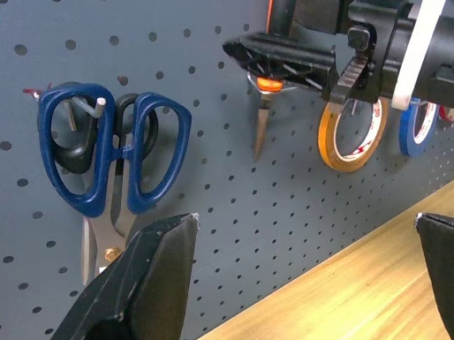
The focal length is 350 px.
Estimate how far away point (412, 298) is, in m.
0.412
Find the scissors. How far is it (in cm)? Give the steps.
Position in the image: (112, 184)
Opposite edges: (57, 190), (186, 147)
Apparent size = √((186 - 57)² + (190 - 147)²) = 136 px
Real size ≈ 7.5 cm
Distance = focal length × real size / apparent size = 350 × 7.5 / 136 = 19.3 cm
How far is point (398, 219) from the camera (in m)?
0.531
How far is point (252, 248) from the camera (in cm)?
36.2
